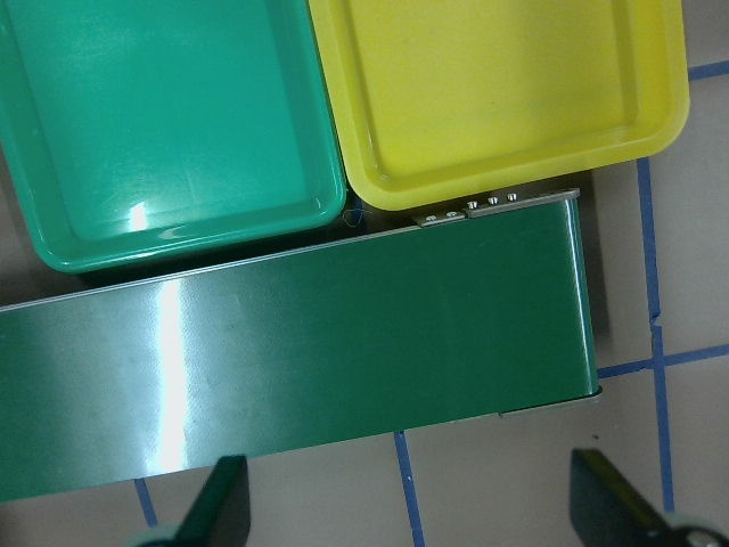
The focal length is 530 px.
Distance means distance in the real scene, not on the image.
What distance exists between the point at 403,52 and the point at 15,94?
11.86 inches

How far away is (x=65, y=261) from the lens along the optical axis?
423mm

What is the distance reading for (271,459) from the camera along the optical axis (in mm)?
484

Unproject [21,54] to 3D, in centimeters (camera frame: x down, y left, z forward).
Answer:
(-17.1, 26.9, 40.9)

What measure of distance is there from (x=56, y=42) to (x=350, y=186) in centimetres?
25.2

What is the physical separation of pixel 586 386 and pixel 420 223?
0.175 m

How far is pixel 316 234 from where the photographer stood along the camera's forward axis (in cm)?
43.9

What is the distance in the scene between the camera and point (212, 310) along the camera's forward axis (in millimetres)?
381

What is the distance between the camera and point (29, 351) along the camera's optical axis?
383mm

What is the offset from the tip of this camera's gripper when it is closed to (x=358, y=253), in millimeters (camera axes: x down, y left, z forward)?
(-72, 18, 213)

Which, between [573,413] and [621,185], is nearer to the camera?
[621,185]

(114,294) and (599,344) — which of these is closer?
(114,294)

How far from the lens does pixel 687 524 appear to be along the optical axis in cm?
50.4

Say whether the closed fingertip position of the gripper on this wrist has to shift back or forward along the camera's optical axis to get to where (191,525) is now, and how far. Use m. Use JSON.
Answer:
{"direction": "back", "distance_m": 0.049}

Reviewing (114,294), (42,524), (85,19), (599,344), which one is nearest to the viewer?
(114,294)

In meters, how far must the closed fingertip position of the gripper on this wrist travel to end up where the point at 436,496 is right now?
0.370

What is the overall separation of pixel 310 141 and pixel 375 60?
80 millimetres

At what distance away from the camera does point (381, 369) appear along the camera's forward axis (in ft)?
1.282

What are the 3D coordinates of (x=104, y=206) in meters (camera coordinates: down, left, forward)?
(-0.055, 0.215, 0.434)

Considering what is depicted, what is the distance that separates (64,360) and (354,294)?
21.8 cm

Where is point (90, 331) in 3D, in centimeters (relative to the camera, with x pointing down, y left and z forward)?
(4.1, 20.0, 38.2)

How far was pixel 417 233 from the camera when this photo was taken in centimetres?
37.1

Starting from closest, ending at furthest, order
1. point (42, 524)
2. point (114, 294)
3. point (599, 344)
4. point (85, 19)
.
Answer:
point (114, 294), point (85, 19), point (599, 344), point (42, 524)

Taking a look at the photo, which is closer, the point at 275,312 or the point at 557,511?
the point at 275,312

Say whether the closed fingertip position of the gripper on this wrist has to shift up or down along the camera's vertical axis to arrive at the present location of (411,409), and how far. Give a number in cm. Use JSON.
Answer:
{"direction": "down", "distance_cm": 4.4}

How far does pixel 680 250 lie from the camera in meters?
0.448

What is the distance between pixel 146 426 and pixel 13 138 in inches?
9.54
